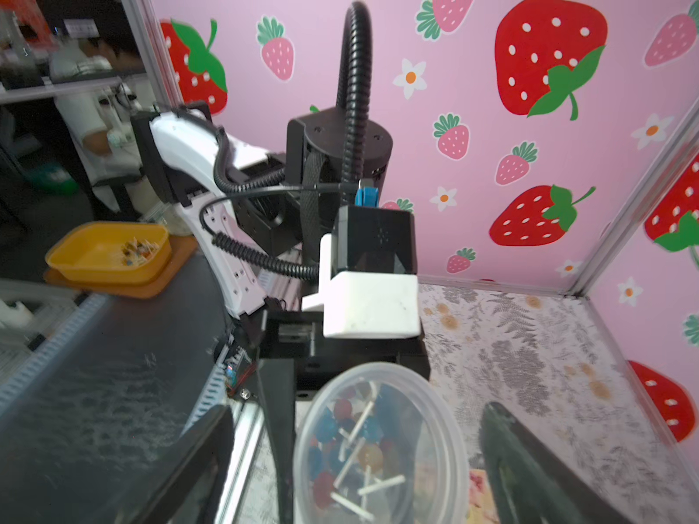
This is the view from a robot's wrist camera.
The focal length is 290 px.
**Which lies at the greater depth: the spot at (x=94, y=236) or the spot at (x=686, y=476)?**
spot at (x=94, y=236)

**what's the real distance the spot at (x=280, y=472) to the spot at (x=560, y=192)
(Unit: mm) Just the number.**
761

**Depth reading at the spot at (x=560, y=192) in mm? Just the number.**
650

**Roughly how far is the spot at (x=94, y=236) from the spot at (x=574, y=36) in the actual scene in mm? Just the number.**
1165

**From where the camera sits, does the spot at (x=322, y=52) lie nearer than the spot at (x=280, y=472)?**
No

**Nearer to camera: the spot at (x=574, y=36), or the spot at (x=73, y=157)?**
spot at (x=574, y=36)

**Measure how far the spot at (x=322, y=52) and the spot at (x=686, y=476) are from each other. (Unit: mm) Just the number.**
929

